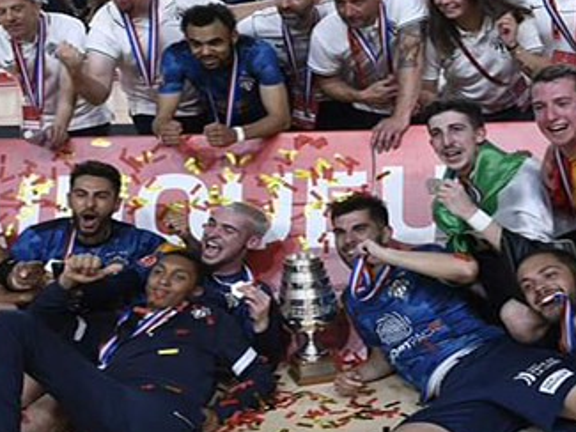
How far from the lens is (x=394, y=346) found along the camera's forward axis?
4.94 metres

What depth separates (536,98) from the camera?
178 inches

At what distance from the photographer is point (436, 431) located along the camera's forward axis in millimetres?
4337

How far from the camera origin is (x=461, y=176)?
5003 mm

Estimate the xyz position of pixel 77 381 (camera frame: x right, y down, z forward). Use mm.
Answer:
(-785, 620, 4323)

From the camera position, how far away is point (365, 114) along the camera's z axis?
6349 millimetres

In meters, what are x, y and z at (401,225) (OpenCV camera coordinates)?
(0.59, 0.05, 5.84)

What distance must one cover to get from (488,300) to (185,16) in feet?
6.92

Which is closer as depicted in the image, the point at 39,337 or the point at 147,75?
the point at 39,337

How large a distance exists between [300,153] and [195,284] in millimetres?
1297

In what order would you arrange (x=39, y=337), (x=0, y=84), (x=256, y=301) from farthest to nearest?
(x=0, y=84) > (x=256, y=301) > (x=39, y=337)

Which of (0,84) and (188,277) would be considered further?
(0,84)

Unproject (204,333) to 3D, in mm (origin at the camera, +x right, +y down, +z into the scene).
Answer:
(-358, 512, 4988)

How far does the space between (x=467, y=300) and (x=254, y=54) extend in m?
1.88

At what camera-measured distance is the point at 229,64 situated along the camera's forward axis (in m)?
5.96

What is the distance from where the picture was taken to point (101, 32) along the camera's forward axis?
648cm

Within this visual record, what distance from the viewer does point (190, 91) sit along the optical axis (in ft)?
20.1

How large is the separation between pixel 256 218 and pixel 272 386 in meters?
1.05

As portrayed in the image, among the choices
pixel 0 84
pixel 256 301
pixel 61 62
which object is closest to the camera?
pixel 256 301

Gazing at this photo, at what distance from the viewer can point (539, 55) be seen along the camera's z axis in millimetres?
5579

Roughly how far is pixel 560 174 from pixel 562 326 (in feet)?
2.17

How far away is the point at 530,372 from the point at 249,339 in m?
1.33

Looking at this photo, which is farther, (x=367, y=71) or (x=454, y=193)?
(x=367, y=71)
